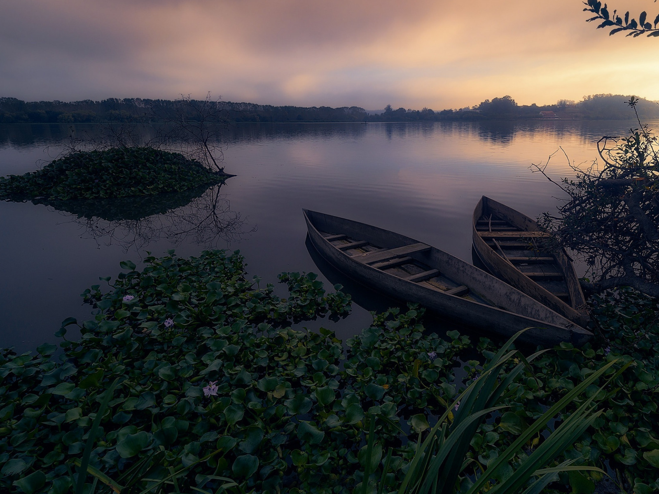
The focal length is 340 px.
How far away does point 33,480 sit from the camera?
2.50 meters

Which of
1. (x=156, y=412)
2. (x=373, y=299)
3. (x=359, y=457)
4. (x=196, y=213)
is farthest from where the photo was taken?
(x=196, y=213)

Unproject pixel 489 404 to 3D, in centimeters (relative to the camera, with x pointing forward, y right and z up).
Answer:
(149, 72, -71)

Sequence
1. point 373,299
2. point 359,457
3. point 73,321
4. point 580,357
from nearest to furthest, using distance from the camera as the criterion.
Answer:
point 359,457 → point 580,357 → point 73,321 → point 373,299

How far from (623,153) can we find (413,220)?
679 centimetres

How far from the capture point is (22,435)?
10.1ft

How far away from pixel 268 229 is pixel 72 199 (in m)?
9.43

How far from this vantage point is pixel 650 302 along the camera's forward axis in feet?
17.3

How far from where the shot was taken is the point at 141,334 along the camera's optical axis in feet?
15.8

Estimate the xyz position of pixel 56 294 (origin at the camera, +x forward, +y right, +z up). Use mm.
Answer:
(6638, -5275, -907)

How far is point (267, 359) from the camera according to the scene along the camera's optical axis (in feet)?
13.8

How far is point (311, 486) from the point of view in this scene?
2.75 metres

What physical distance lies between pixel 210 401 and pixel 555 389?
3.80m

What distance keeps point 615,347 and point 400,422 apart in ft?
9.92

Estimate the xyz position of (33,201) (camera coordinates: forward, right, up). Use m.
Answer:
(14.04, -12.05, 1.87)

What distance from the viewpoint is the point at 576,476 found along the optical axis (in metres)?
2.32

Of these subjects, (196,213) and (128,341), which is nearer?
(128,341)

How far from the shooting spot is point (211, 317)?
16.9 feet

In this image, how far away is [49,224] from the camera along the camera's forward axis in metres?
11.3

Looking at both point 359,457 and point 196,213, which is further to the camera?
point 196,213

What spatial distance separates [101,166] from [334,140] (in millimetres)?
33574

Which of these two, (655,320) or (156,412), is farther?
(655,320)

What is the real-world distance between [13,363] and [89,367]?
77 centimetres
